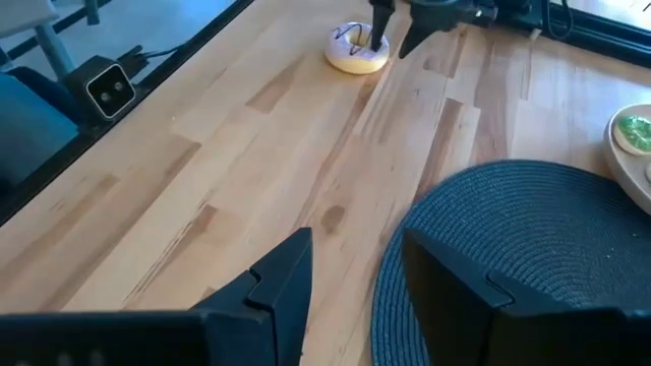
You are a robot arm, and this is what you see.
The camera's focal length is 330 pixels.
Q: If the image were mirrored left to right before planning, on which side, right or left, would the beige plate seen at (627, 166) appear? Format: JSON
A: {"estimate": "left"}
Q: Was the camera aimed too far right to have the beige plate seen at (627, 166) centred? Format: JSON
A: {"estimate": "no"}
